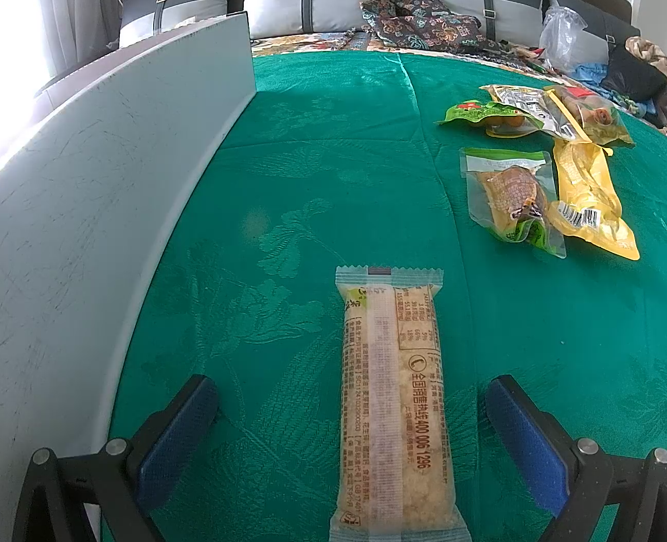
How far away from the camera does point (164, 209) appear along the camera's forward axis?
0.536 ft

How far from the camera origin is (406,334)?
10.8 cm

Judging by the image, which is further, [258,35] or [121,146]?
[258,35]

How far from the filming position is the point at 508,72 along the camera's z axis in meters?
0.407

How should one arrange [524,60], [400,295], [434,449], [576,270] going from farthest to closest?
1. [524,60]
2. [576,270]
3. [400,295]
4. [434,449]

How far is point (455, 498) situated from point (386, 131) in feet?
0.787

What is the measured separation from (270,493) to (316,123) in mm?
255

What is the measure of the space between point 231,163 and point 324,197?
0.274 ft

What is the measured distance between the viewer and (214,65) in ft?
0.674

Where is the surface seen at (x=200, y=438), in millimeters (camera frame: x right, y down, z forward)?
(-46, 57, 91)

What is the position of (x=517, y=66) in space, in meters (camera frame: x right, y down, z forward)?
(0.556, -0.645, 0.707)

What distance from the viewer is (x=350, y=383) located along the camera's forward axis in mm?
101

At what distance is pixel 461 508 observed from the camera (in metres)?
0.080

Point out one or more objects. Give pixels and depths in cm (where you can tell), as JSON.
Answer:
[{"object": "pale grey upright board", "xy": [78, 221], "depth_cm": 9.8}, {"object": "yellow plastic packet", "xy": [590, 196], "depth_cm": 14.9}, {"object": "green patterned cloth", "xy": [325, 180], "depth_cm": 19.1}, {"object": "clear-and-green vacuum pouch", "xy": [513, 196]}]

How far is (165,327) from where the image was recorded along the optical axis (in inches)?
5.17

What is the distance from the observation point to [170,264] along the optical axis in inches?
6.12

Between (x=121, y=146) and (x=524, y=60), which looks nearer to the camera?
(x=121, y=146)

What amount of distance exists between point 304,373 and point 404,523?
0.067 meters
